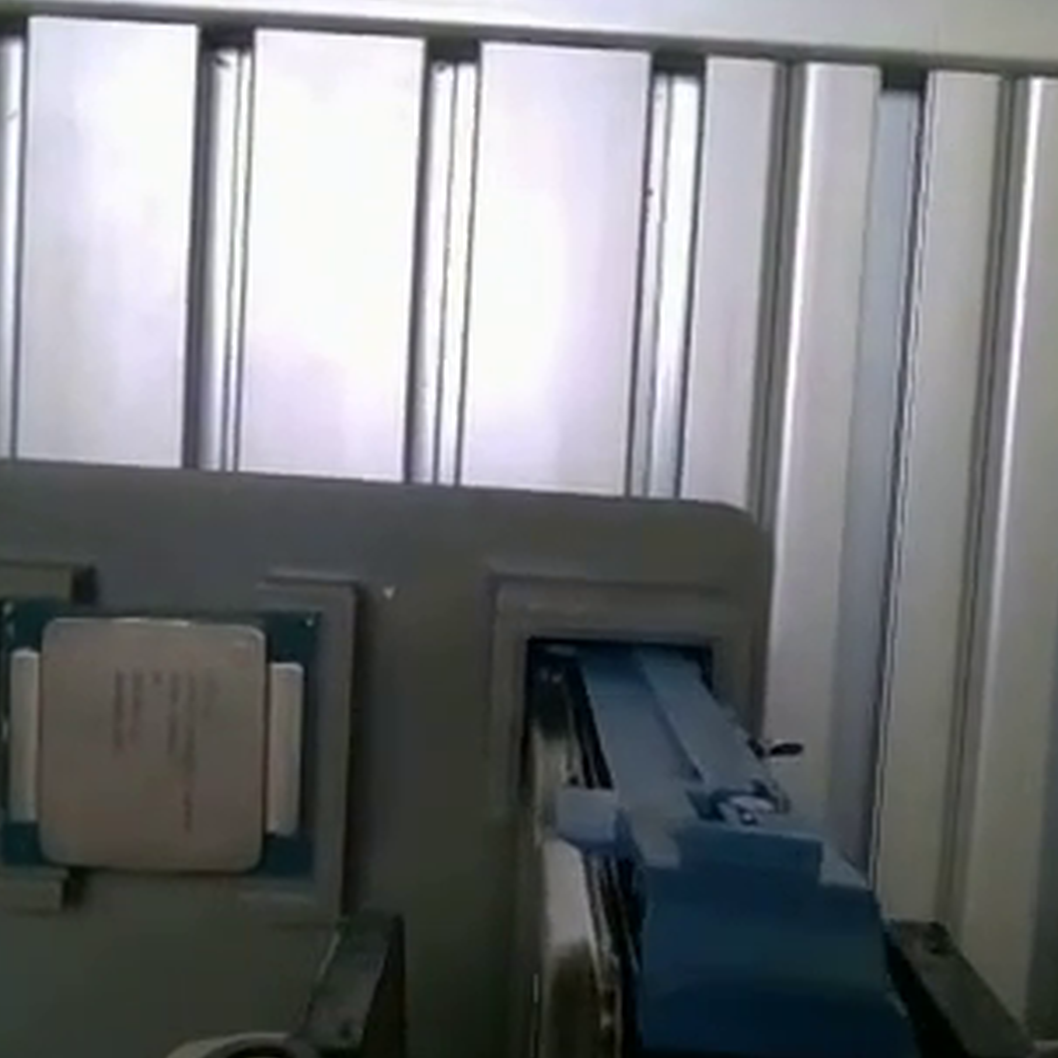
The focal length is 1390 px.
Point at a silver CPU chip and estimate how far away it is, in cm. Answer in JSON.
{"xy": [155, 703], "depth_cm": 22.2}
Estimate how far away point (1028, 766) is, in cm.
24.8
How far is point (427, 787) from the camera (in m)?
0.236
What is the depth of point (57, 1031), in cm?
24.0
